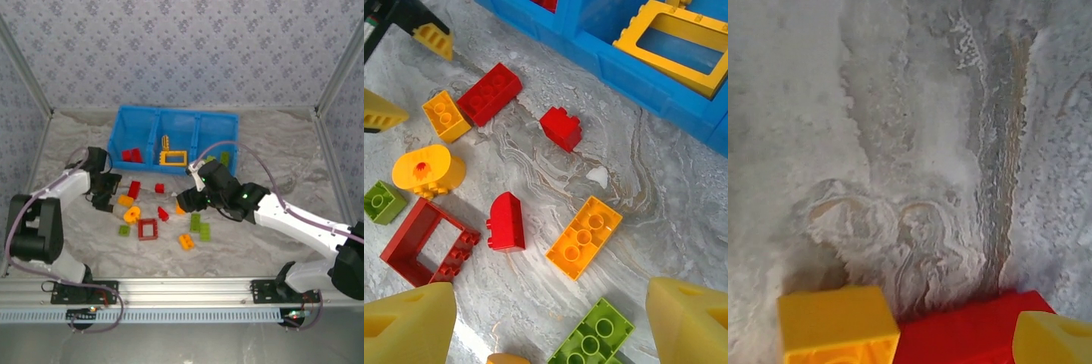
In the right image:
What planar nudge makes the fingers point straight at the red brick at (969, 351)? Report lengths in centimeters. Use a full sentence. To point right at the red brick at (969, 351), I need to shift 3.6 cm right and 3.2 cm down.
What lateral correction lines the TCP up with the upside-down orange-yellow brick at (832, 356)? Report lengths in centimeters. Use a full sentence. The side offset from the fingertips to the upside-down orange-yellow brick at (832, 356) works out to 0.7 cm left.
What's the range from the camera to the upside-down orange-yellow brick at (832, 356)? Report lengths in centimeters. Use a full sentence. In camera coordinates, the upside-down orange-yellow brick at (832, 356) has a depth of 10.8 cm.
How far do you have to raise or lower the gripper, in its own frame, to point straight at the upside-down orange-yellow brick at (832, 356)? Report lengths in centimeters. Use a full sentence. In the wrist camera image, the vertical offset of the upside-down orange-yellow brick at (832, 356) from the gripper's pointing line is 1.7 cm down.
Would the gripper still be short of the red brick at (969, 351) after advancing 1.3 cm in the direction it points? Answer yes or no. Yes
